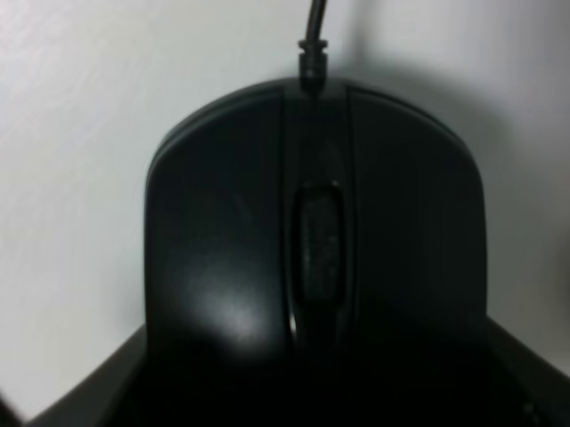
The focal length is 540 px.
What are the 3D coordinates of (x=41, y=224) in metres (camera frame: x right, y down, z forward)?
(-0.058, 0.002, 0.127)

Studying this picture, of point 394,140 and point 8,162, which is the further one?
point 8,162

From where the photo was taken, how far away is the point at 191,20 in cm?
11.1

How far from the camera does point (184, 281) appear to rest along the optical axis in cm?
8.4

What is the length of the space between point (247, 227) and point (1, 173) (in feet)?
0.232

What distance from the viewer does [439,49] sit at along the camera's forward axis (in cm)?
11.7

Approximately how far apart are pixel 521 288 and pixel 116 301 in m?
0.108

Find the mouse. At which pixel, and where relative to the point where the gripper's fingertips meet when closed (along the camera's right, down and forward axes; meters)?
(312, 240), offset (0.000, -0.026, -0.042)

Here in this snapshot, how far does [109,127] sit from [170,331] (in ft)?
0.182

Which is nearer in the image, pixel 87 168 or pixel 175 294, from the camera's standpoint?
pixel 175 294

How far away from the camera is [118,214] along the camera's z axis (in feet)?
0.418

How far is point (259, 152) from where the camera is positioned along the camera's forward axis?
84mm

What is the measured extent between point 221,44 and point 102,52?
0.080 feet

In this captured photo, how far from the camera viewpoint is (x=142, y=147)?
0.398 feet

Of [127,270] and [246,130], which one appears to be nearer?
[246,130]

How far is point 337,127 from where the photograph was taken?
84mm

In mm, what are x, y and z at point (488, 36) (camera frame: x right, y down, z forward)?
(43, -39, 117)

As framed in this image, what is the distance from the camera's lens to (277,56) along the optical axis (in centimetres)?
11.5
